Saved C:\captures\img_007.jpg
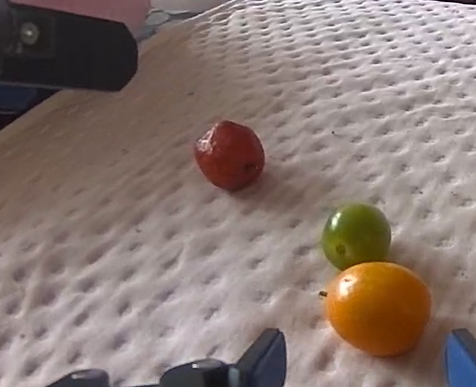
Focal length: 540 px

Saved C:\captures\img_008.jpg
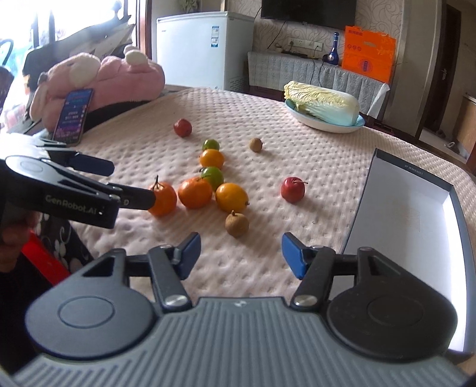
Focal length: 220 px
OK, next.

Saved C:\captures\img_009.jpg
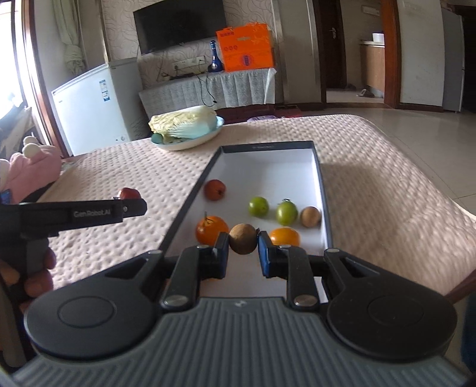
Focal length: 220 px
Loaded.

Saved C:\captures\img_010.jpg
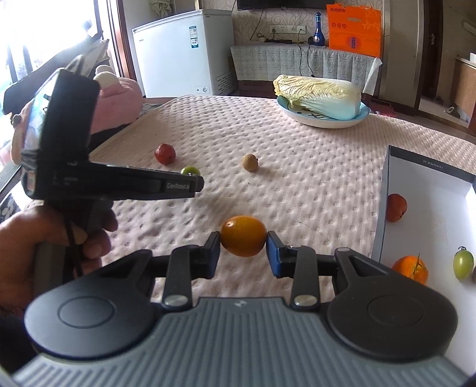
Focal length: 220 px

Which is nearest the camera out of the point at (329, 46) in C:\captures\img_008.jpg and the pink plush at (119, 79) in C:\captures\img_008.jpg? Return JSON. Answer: {"answer": "pink plush at (119, 79) in C:\\captures\\img_008.jpg"}
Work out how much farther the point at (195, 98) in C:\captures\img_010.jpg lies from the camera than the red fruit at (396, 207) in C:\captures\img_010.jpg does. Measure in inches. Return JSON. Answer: {"answer_in": 15.8}
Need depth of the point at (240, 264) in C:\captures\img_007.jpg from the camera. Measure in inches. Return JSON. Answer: {"answer_in": 8.9}
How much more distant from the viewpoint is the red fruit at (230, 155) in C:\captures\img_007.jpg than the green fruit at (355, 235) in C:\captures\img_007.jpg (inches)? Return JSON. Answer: {"answer_in": 2.4}
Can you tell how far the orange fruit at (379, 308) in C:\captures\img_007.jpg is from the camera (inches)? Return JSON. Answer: {"answer_in": 6.5}
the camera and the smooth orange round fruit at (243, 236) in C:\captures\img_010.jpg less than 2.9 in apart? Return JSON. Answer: {"answer": false}
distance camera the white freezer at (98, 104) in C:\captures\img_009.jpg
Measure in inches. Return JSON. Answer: {"answer_in": 61.4}
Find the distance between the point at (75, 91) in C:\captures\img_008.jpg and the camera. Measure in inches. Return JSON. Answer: {"answer_in": 15.6}
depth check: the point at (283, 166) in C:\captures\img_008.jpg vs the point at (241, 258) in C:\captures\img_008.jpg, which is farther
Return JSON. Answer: {"answer": "point at (283, 166) in C:\\captures\\img_008.jpg"}
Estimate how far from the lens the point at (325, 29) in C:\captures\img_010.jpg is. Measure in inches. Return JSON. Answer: {"answer_in": 57.7}
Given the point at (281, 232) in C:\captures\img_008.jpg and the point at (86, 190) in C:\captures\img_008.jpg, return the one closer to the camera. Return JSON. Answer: {"answer": "point at (86, 190) in C:\\captures\\img_008.jpg"}
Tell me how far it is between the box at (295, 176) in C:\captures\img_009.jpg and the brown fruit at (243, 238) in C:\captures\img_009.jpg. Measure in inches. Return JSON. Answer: {"answer_in": 9.8}
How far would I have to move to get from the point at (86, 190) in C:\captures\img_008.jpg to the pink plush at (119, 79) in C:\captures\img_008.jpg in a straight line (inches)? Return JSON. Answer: {"answer_in": 18.1}
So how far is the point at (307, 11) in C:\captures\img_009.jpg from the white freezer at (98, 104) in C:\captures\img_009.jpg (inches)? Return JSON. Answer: {"answer_in": 82.5}
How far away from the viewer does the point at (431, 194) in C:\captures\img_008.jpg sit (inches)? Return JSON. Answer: {"answer_in": 10.9}
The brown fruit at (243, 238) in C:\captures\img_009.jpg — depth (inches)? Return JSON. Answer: {"answer_in": 4.9}
